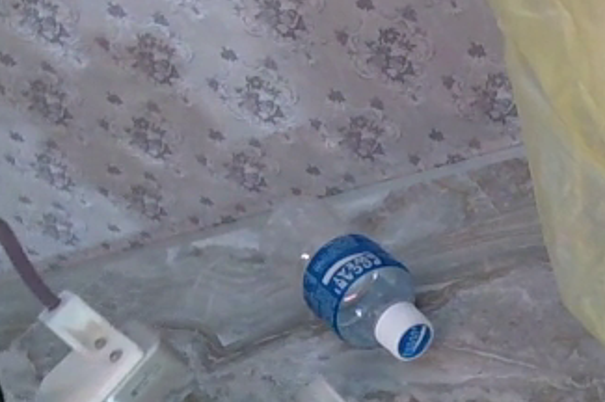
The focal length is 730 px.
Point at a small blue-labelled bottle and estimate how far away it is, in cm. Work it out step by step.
Location: (365, 289)
Edges: (319, 315), (380, 247)
Span in the image = sqrt((380 - 319)^2 + (315 - 247)^2) = 91 px
Real span ≈ 5.9 cm
Distance = focal length * real span / span in the image = 730 * 5.9 / 91 = 47.3 cm
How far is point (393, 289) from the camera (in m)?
0.466
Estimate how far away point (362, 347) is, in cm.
47.5
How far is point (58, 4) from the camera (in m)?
0.531
